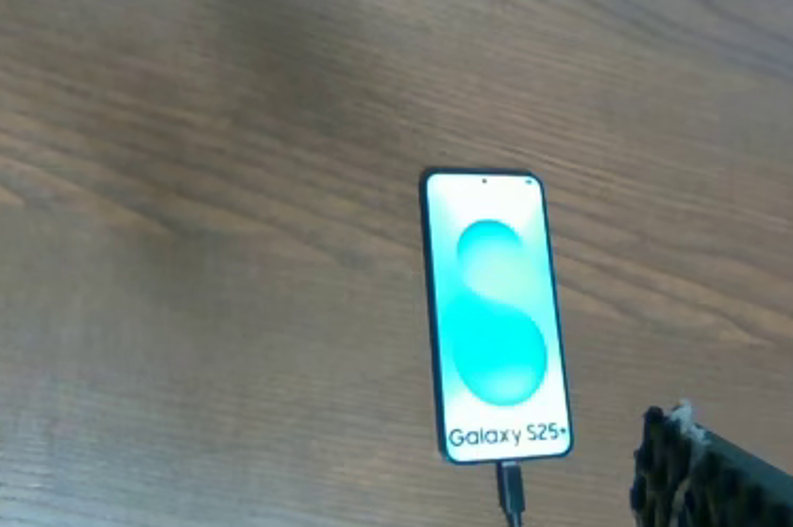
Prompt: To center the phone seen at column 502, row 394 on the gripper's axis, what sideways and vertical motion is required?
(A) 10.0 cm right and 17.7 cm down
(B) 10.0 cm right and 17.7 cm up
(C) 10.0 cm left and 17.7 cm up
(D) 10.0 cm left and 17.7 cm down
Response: A

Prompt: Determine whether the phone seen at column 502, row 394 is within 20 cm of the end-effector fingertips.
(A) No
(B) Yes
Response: A

